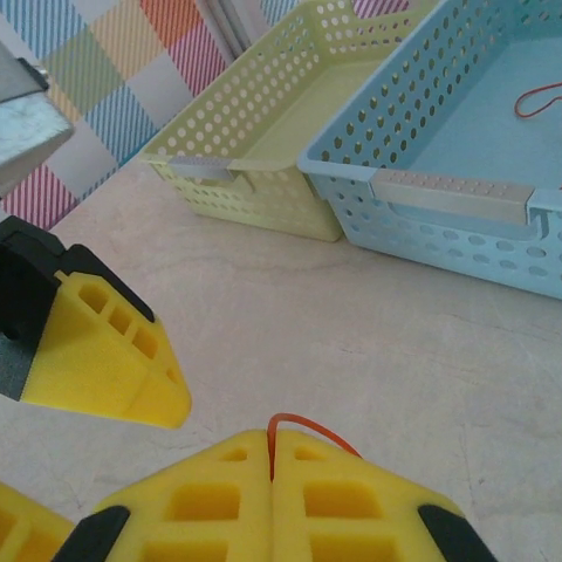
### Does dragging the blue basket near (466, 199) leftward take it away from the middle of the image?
No.

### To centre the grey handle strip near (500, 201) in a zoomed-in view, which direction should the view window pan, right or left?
Right.

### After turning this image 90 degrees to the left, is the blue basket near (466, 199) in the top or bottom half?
Top.

